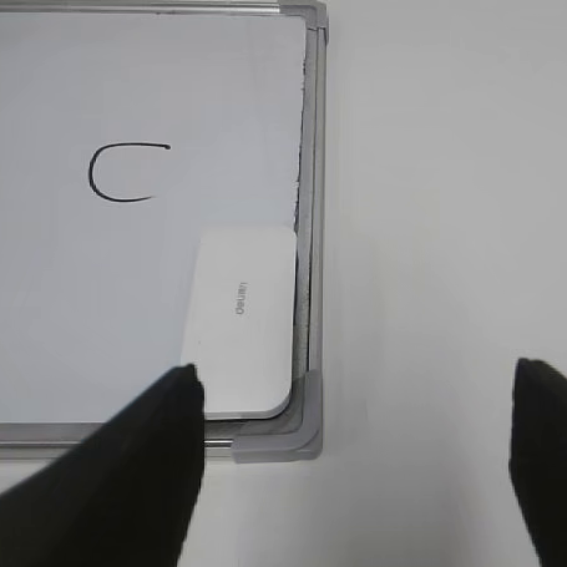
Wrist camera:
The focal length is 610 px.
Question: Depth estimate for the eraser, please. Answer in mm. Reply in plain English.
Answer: The camera is 361 mm from the eraser.

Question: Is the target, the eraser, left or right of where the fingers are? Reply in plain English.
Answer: I'm going with left.

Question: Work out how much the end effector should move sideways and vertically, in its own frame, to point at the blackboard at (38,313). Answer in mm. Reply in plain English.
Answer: It's 193 mm to the left and 105 mm down in the gripper's frame.

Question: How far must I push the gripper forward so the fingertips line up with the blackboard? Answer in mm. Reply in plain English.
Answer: About 243 mm.

